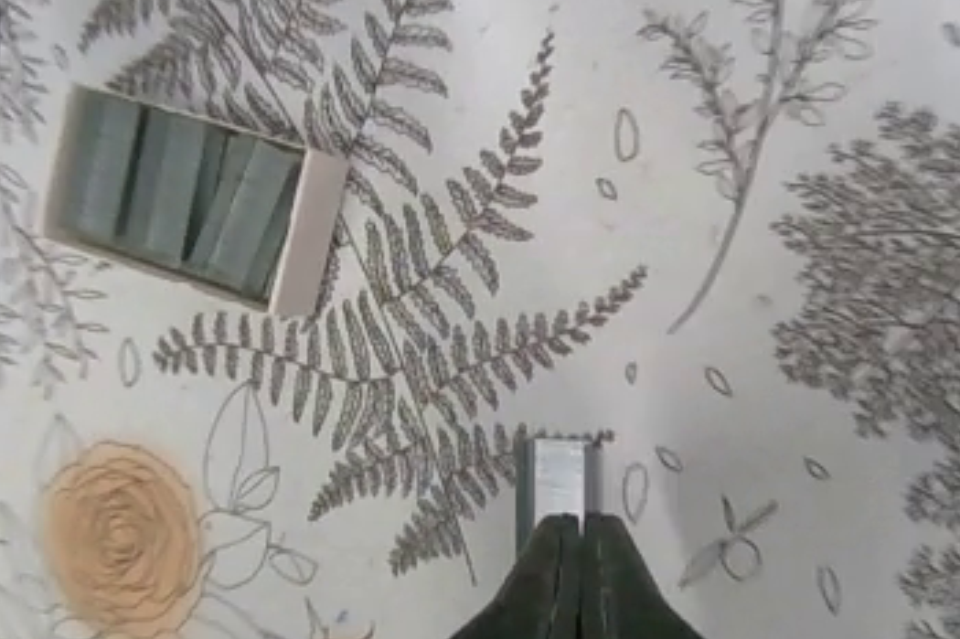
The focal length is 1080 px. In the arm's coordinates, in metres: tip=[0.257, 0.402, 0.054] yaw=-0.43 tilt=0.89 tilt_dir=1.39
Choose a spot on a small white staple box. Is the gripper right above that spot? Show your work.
Small white staple box: pixel (223, 209)
Spot straight below the gripper: (648, 510)
Offset right in the image ≈ -0.073 m
Offset up in the image ≈ 0.052 m
Image right, in the arm's axes = (cos(yaw), sin(yaw)) = (cos(-0.43), sin(-0.43)) = (0.909, -0.417)
Image up, in the arm's axes = (-sin(yaw), cos(yaw)) = (0.417, 0.909)
Move = offset right × image right + offset up × image up = -0.073 × (0.909, -0.417) + 0.052 × (0.417, 0.909) = (-0.045, 0.078) m
Target = tip + move = (0.257, 0.402) + (-0.045, 0.078) = (0.212, 0.480) m
Distance to move = √((-0.045)² + 0.078²) = 0.090 m
Lined up (within 0.02 m)? 0.090 ≥ 0.02, so no
